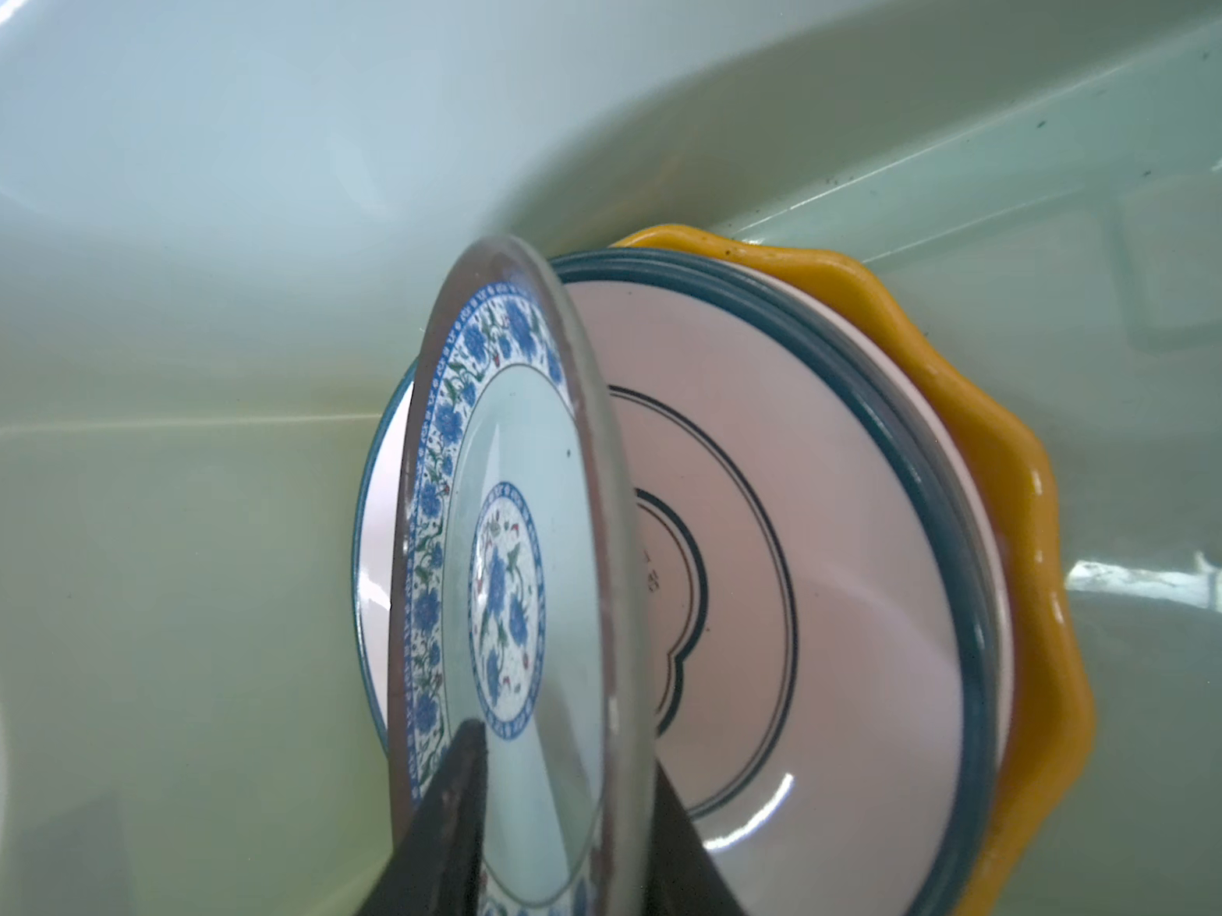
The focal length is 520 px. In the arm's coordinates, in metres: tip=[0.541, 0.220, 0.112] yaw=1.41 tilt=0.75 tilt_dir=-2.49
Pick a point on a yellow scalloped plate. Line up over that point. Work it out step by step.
Yellow scalloped plate: at (1053, 726)
Going straight down, the gripper lands at: (648, 655)
Offset right in the picture: about 0.080 m
Offset up in the picture: about -0.002 m
Picture right, in the arm's axes = (cos(yaw), sin(yaw)) = (cos(1.41), sin(1.41)) = (0.160, 0.987)
Picture up, in the arm's axes = (-sin(yaw), cos(yaw)) = (-0.987, 0.160)
Move = offset right * picture right + offset up * picture up = 0.080 * (0.160, 0.987) + (-0.002) * (-0.987, 0.160) = (0.015, 0.079) m
New position = tip + move = (0.541, 0.220) + (0.015, 0.079) = (0.556, 0.299) m
Length of the move = sqrt(0.015^2 + 0.079^2) = 0.080 m
Lined up to begin with (within 0.02 m)? 0.080 >= 0.02, so no
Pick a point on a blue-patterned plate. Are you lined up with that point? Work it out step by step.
Blue-patterned plate: at (517, 606)
Going straight down, the gripper lands at: (648, 655)
Offset right in the picture: about -0.018 m
Offset up in the picture: about 0.016 m
Picture right, in the arm's axes = (cos(yaw), sin(yaw)) = (cos(1.41), sin(1.41)) = (0.160, 0.987)
Picture up, in the arm's axes = (-sin(yaw), cos(yaw)) = (-0.987, 0.160)
Move = offset right * picture right + offset up * picture up = -0.018 * (0.160, 0.987) + 0.016 * (-0.987, 0.160) = (-0.019, -0.015) m
New position = tip + move = (0.541, 0.220) + (-0.019, -0.015) = (0.522, 0.205) m
Length of the move = sqrt((-0.019)^2 + (-0.015)^2) = 0.024 m
Lined up (within 0.02 m)? 0.024 >= 0.02, so no
